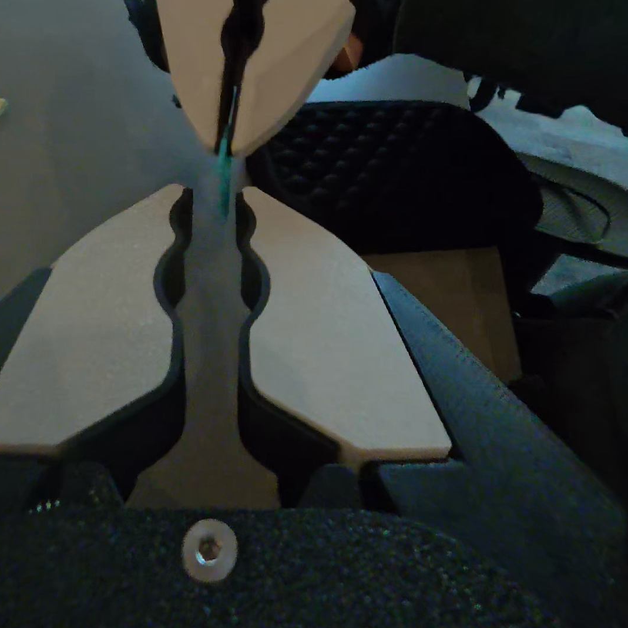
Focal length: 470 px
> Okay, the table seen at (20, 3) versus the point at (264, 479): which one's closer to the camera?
the point at (264, 479)
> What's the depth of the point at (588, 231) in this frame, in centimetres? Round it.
41 cm
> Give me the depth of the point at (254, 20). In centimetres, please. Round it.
15 cm
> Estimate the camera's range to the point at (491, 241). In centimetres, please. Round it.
31 cm
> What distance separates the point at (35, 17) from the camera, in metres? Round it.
0.33 m
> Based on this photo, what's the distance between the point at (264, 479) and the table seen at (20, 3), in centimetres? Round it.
43 cm
